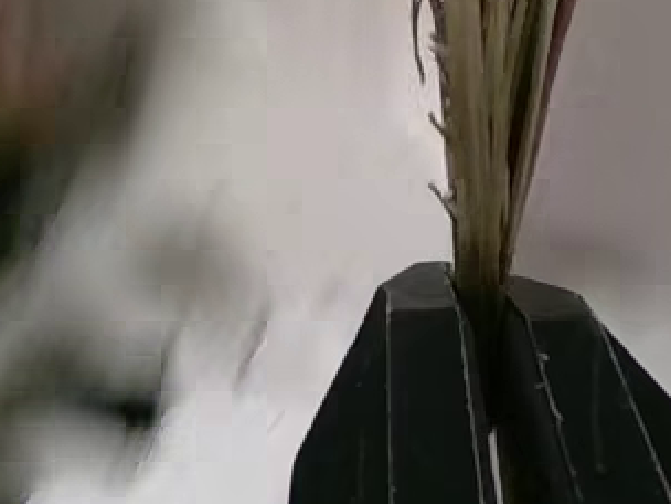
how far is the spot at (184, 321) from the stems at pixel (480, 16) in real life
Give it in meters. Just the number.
0.078
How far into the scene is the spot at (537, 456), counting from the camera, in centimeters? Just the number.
6.9
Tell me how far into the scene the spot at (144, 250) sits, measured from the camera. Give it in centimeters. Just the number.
14.0
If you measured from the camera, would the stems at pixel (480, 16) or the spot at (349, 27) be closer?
stems at pixel (480, 16)
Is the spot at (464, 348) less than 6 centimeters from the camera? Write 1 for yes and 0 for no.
0
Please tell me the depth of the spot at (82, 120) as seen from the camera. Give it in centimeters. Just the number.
13.7
